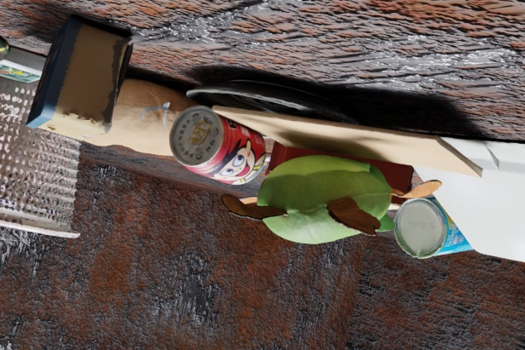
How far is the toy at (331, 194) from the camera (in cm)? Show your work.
Edge pixels: (224, 196), (426, 196)
Real span ≈ 20.5 cm
Span in pixels = 426 − 224 = 202 px
Focal length ≈ 780 px
Depth = focal length × real span / span in pixels = 780 × 20.5 / 202 = 79.2 cm
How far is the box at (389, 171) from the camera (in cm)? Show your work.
Edge pixels: (270, 156), (412, 187)
Real span ≈ 17.6 cm
Span in pixels = √((412 − 270)² + (187 − 156)²) = 145 px
Depth = focal length × real span / span in pixels = 780 × 17.6 / 145 = 94.7 cm
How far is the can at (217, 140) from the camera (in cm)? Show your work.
Edge pixels: (172, 126), (260, 171)
Real span ≈ 9.9 cm
Span in pixels = √((260 − 172)² + (171 − 126)²) = 99 px
Depth = focal length × real span / span in pixels = 780 × 9.9 / 99 = 78.0 cm
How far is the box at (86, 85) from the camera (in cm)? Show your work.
Edge pixels: (96, 22), (65, 135)
Real span ≈ 10.2 cm
Span in pixels = √((96 − 65)² + (135 − 22)²) = 117 px
Depth = focal length × real span / span in pixels = 780 × 10.2 / 117 = 68.0 cm
